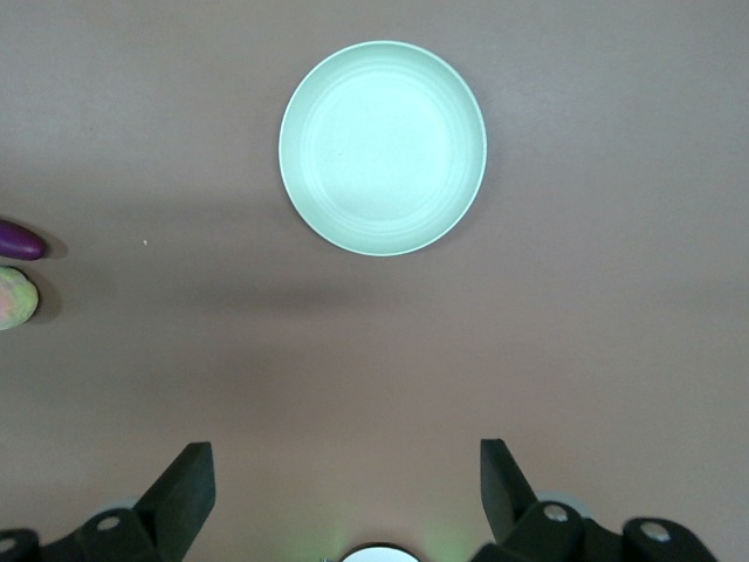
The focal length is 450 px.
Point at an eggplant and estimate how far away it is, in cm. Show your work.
Location: (20, 240)
Endpoints: (21, 258), (24, 227)
Size in pixels = sqrt((24 - 21)^2 + (258 - 227)^2) = 31 px
True size: about 3.9 cm
Depth = focal length * true size / size in pixels = 450 * 3.9 / 31 = 56.6 cm
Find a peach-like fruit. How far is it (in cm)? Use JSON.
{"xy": [15, 297], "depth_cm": 54.4}
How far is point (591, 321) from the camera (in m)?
0.552
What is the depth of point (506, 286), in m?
0.545
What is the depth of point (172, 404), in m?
0.616
